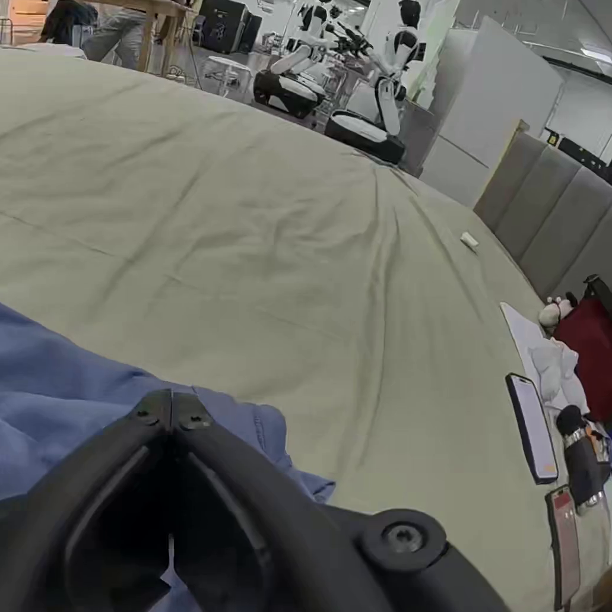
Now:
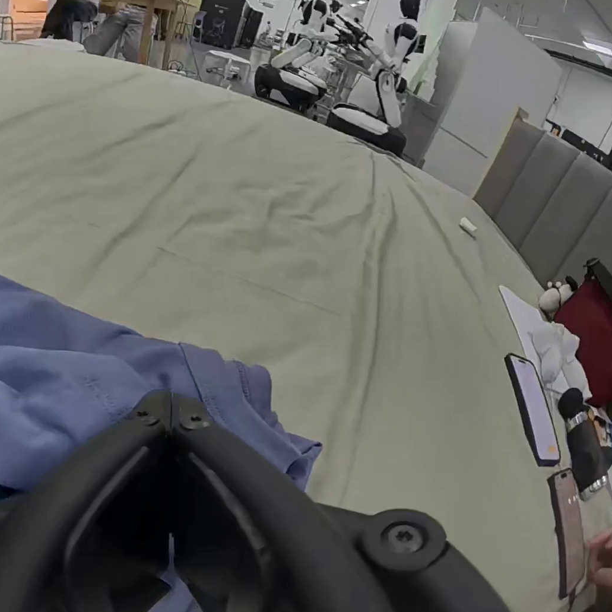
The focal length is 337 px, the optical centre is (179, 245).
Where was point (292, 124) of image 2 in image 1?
[294, 136]
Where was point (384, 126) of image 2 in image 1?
[383, 134]
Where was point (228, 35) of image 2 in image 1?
[227, 40]
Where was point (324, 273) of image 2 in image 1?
[331, 299]
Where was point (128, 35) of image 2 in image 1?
[127, 40]
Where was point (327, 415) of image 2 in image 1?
[336, 446]
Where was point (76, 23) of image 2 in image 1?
[75, 26]
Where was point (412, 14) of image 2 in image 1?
[412, 22]
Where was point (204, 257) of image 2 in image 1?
[212, 285]
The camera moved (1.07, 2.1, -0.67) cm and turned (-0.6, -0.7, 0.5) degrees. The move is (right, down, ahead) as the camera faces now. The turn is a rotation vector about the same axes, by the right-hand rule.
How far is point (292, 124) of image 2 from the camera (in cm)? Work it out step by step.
Same point in image 1: (294, 136)
Lens distortion: too large to triangulate
Estimated depth: about 79.2 cm
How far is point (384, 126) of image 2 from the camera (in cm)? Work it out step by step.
Same point in image 1: (383, 134)
Lens distortion: too large to triangulate
Estimated depth: about 236.7 cm
